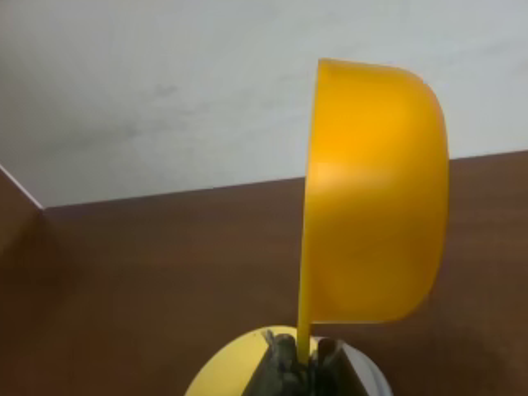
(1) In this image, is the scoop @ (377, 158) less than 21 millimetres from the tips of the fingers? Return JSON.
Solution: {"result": false}
